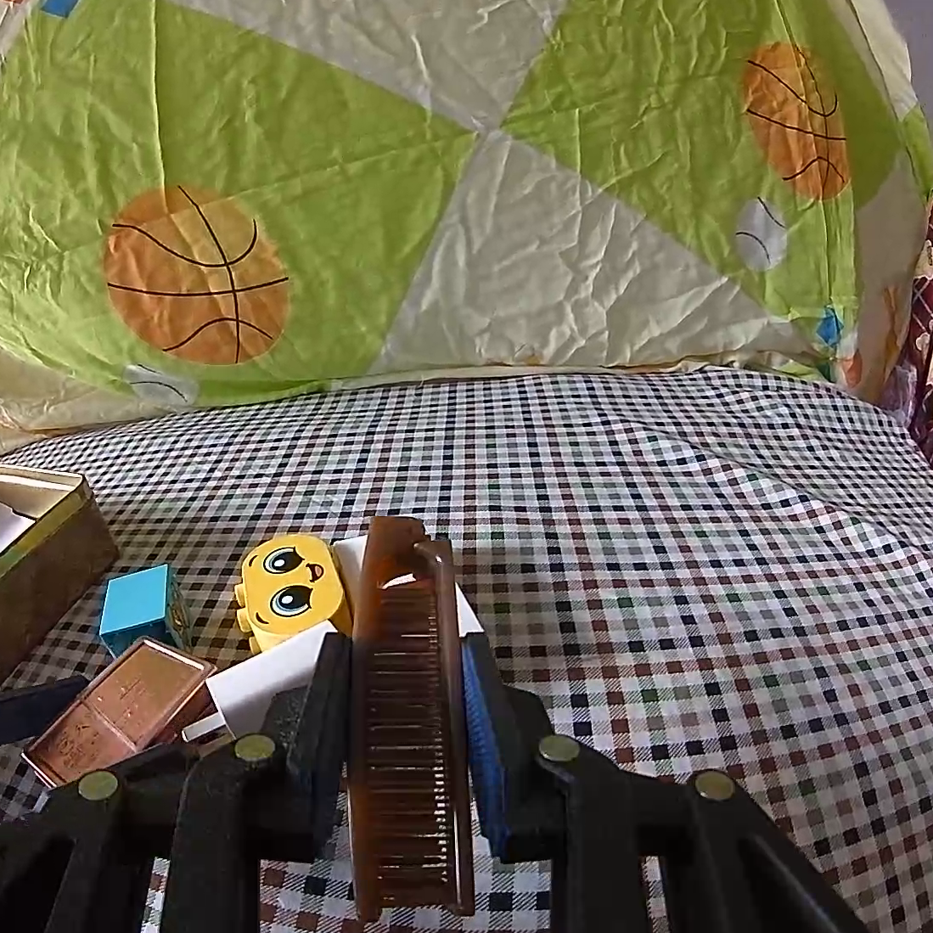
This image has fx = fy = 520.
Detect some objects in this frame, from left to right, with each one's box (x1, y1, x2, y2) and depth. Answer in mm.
teal cube: [99, 565, 187, 657], 197 mm
yellow toy block: [234, 535, 351, 651], 198 mm

